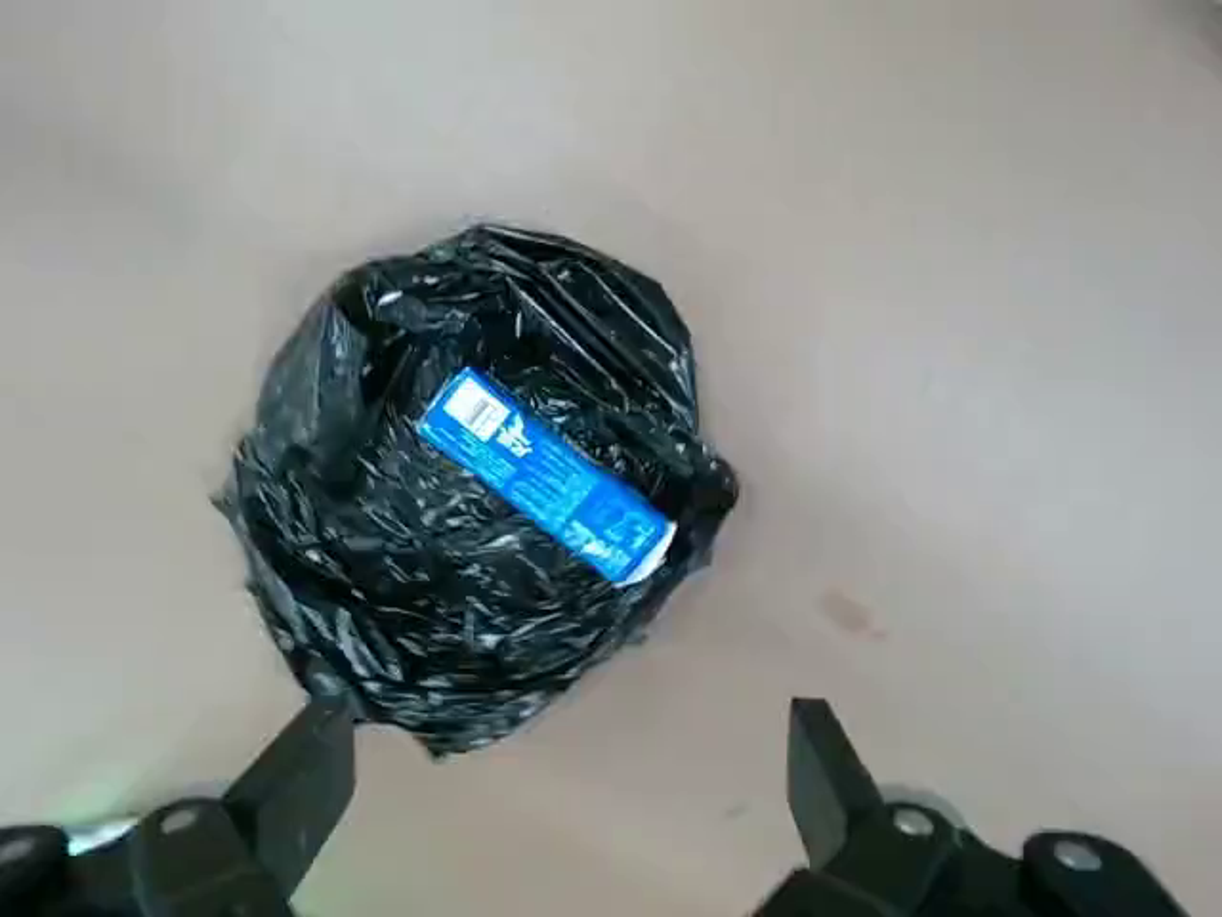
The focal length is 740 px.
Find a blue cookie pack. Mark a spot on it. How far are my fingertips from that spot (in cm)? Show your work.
Where the fingertips would meet: at (575, 709), depth: about 15.6 cm
Blue cookie pack: at (550, 476), depth: about 48.9 cm
Forward = object depth - fingertip depth = 48.9 - 15.6 = 33.3 cm
Right of the fingertips: about -3.4 cm
Down from the fingertips: about -4.6 cm
Straight-line distance = sqrt(forward^2 + right^2 + down^2) = sqrt(33.3^2 + (-3.4)^2 + (-4.6)^2) = 33.8 cm
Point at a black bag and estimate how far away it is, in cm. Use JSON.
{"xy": [382, 553], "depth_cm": 56.3}
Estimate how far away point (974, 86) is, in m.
0.492
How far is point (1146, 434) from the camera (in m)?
0.558
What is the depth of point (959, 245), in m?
0.519
